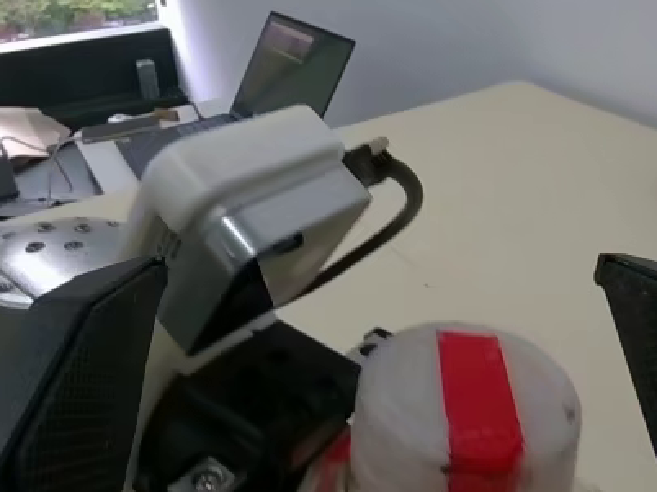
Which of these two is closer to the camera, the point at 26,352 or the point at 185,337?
the point at 26,352

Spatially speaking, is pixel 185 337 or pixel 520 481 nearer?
pixel 520 481

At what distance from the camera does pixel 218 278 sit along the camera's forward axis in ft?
0.365

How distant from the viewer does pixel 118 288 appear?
0.279 ft

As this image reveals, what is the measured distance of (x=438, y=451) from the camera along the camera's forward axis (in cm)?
8.4

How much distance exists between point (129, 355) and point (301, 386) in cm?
7.2

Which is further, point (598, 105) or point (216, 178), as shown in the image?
point (598, 105)

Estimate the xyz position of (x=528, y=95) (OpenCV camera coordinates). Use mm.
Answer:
(257, -194, 829)

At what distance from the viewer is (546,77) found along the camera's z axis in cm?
85.3

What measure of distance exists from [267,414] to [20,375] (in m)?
0.084

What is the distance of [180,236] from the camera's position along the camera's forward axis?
11.1 cm

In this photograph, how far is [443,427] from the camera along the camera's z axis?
86 millimetres

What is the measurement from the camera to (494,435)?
86 millimetres

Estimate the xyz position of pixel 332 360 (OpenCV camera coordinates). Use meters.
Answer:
(0.001, 0.029, 0.167)

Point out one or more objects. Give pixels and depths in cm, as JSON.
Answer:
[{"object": "red-striped cap", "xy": [466, 435], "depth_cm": 8.5}]

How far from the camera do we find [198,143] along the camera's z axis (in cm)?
11.5

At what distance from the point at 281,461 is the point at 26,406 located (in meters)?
0.083
